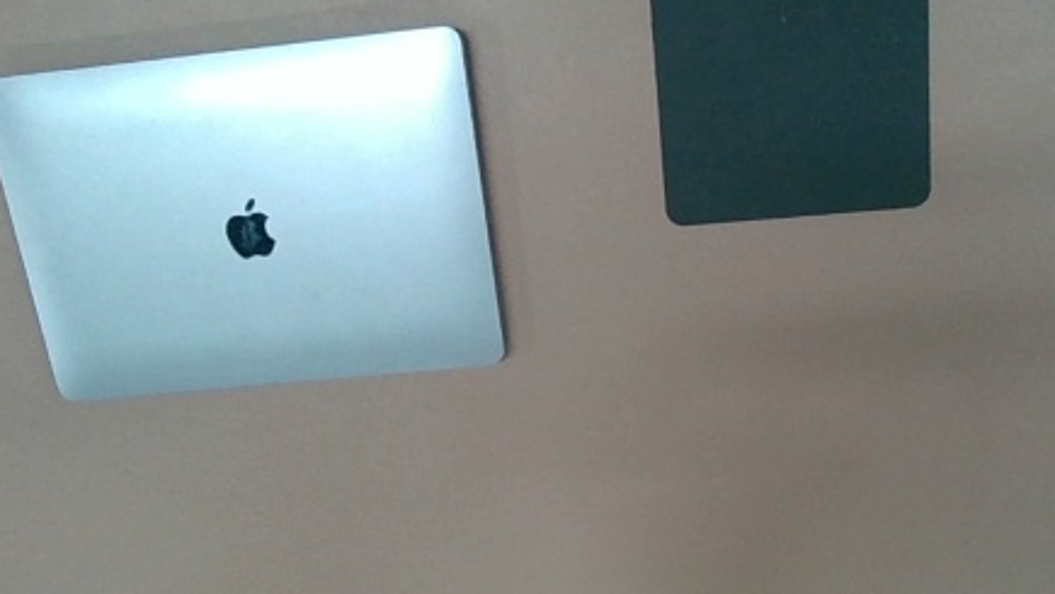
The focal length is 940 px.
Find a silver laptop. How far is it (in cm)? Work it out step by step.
Location: (253, 216)
Edge pixels: (20, 246), (480, 193)
Apparent size = sqrt((480 - 20)^2 + (246 - 193)^2) = 463 px
Physical size ≈ 30.5 cm
Depth = focal length * physical size / apparent size = 940 * 30.5 / 463 = 61.9 cm
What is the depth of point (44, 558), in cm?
66.8
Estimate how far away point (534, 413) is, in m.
0.630
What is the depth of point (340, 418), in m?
0.635
